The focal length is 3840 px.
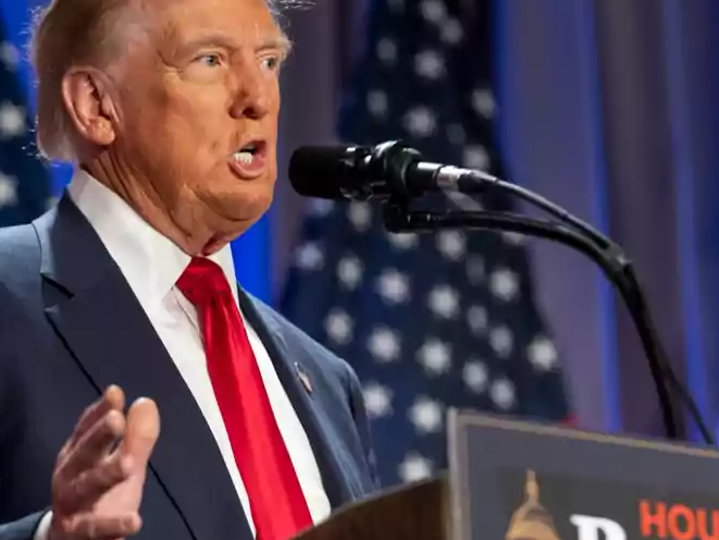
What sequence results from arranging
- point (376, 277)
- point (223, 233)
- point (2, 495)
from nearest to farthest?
1. point (2, 495)
2. point (223, 233)
3. point (376, 277)

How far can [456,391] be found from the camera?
777 cm

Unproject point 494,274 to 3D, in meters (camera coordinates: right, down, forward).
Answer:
(0.28, 0.01, 8.09)

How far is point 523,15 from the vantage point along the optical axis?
8.55 meters

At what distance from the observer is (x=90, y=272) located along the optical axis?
394cm

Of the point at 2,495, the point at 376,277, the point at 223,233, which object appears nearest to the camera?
the point at 2,495

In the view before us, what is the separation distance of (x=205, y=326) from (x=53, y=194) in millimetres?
2852

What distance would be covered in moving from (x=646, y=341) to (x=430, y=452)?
330 centimetres

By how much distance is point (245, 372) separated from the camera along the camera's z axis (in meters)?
4.07

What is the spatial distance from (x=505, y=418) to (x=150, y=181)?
1.95 m

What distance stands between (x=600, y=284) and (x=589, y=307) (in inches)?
4.4

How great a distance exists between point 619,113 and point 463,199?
0.73m

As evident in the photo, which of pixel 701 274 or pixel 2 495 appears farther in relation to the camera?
pixel 701 274

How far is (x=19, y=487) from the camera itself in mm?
3544

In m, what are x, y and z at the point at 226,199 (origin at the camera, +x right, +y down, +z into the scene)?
(-0.15, -0.08, 4.26)

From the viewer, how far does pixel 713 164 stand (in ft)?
29.3

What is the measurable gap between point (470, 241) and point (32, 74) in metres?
1.31

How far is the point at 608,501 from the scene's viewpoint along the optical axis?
2.45m

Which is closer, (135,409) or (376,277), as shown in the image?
(135,409)

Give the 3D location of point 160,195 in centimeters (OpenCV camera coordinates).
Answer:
(-22, -8, 430)

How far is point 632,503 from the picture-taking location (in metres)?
2.47

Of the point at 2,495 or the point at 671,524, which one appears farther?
the point at 2,495

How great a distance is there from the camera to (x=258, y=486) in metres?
3.76
